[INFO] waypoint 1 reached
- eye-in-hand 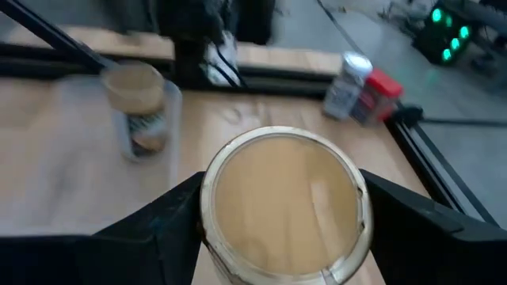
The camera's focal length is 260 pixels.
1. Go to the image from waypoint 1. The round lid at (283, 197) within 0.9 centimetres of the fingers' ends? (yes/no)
no
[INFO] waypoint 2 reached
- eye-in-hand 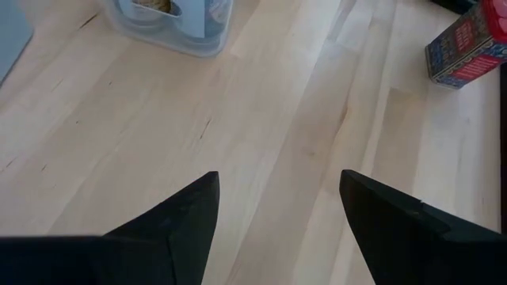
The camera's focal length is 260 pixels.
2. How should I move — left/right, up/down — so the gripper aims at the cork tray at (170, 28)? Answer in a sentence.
The in-plane displacement between the gripper axis and the cork tray at (170, 28) amounts to 9.4 centimetres to the left and 7.3 centimetres up.
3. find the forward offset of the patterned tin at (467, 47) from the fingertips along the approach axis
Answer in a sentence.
Along the gripper's pointing direction, the patterned tin at (467, 47) lies ahead of the fingertips by 20.7 centimetres.
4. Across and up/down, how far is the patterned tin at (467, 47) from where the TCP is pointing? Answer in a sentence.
For the TCP to aim directly at the patterned tin at (467, 47), the required in-plane correction is 22.6 centimetres to the right and 5.4 centimetres up.
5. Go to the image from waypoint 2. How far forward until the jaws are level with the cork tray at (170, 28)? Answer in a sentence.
The fingertips would draw level with the cork tray at (170, 28) after a forward move of 18.6 centimetres.
